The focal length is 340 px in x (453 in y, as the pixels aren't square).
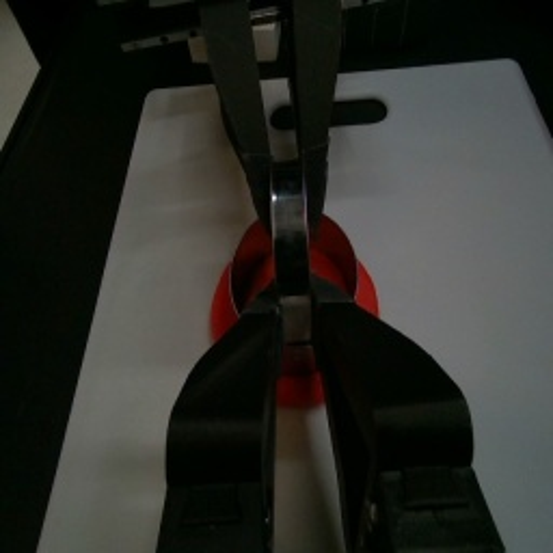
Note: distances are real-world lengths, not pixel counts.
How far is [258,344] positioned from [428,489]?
0.053 metres

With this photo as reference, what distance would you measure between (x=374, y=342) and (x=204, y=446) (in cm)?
5.4

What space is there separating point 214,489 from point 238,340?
0.041m

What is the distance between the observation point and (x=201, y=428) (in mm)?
71

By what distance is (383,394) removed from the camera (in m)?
0.077

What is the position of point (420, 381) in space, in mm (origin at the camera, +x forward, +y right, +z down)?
(80, 34, 19)

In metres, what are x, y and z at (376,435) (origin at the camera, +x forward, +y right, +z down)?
(0.071, 0.021, 0.025)

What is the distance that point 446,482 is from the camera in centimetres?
6.9

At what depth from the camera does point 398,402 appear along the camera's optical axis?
0.074 meters

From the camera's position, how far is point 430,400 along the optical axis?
0.241ft

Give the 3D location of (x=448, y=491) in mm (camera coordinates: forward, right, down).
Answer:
(68, 35, 33)

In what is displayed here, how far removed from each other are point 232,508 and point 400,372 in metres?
0.046

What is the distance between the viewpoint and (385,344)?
9.7 centimetres

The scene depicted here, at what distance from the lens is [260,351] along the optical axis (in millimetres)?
100

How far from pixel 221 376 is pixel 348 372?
34 mm

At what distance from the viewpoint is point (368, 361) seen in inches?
3.54

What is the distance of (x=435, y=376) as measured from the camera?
0.080 meters
